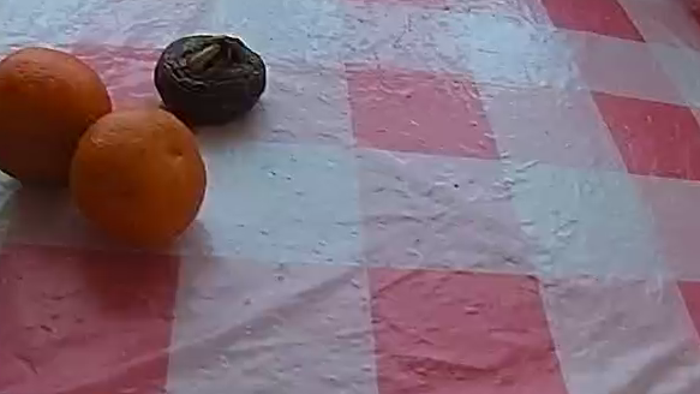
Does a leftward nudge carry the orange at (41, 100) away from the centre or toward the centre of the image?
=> Away from the centre.
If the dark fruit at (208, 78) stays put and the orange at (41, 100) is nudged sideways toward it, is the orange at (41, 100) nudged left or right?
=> Right.
